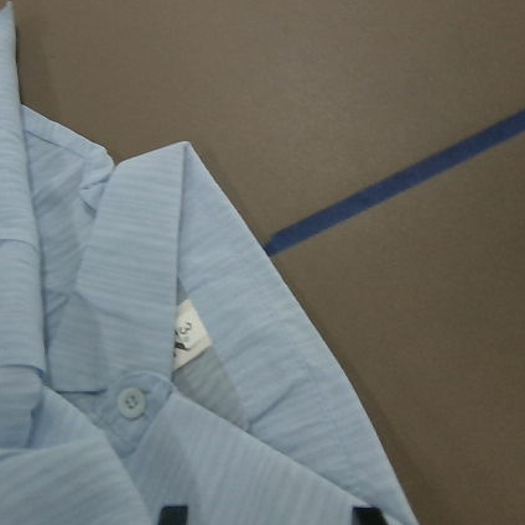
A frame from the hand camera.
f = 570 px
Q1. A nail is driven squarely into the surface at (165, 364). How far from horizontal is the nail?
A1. 82 deg

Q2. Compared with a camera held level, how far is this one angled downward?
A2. 64 deg

